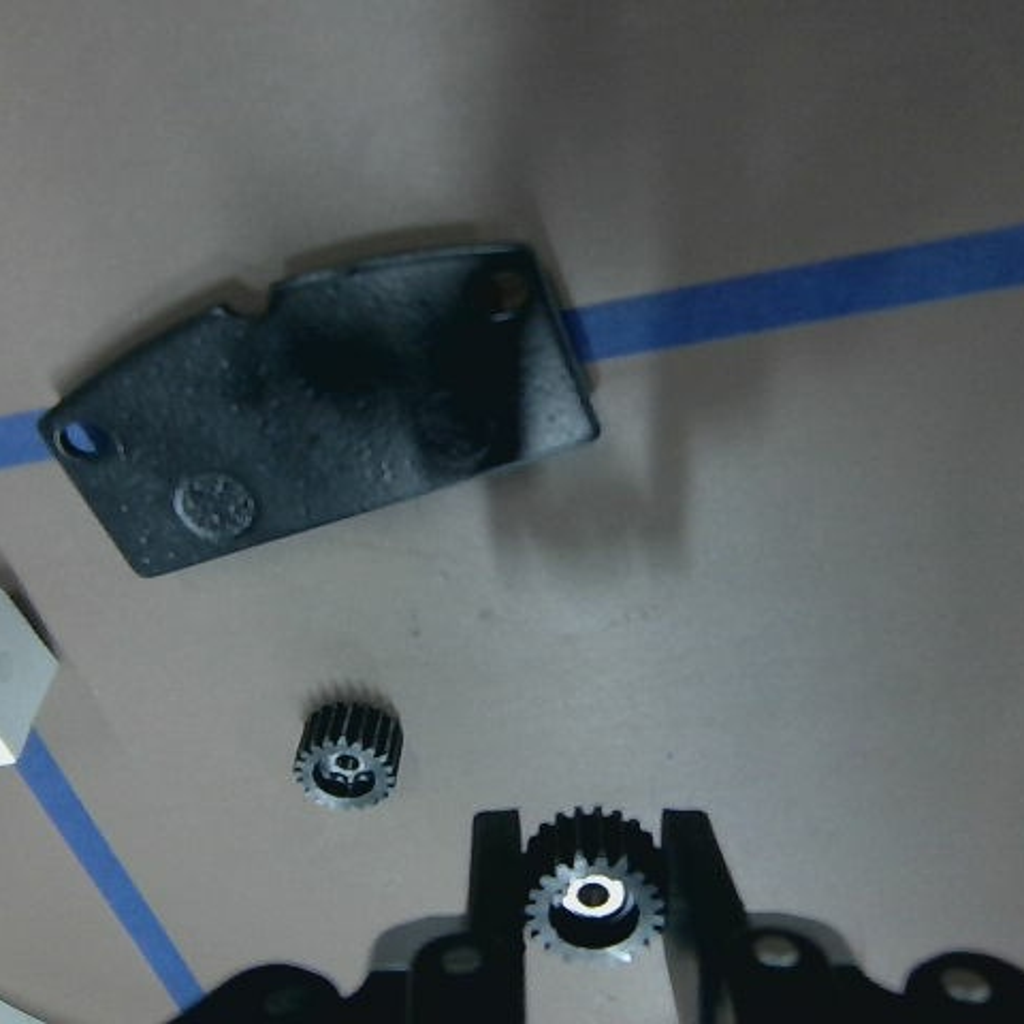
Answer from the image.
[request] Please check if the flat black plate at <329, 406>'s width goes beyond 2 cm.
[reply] Yes
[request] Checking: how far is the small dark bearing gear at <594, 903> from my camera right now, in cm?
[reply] 12.7 cm
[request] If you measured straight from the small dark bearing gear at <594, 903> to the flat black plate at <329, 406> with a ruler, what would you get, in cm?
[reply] 8.5 cm
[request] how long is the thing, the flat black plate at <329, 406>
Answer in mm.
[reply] 89 mm
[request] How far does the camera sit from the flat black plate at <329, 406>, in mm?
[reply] 160 mm
